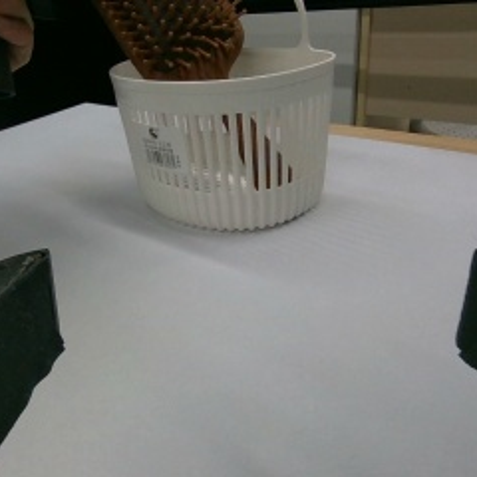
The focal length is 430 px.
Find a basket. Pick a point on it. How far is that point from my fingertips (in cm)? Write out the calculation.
Where the fingertips would meet: pixel (251, 263), depth ~ 11.2 cm
Basket: pixel (225, 134), depth ~ 25.5 cm
Ahead = object depth - fingertip depth = 25.5 - 11.2 = 14.3 cm
Right of the fingertips ~ -0.4 cm
Down from the fingertips ~ -6.8 cm
Distance = sqrt(ahead**2 + right**2 + down**2) = sqrt(14.3**2 + (-0.4)**2 + (-6.8)**2) = 15.8 cm
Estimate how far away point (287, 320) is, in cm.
21.6
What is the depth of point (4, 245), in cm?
31.1
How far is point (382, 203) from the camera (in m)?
0.31
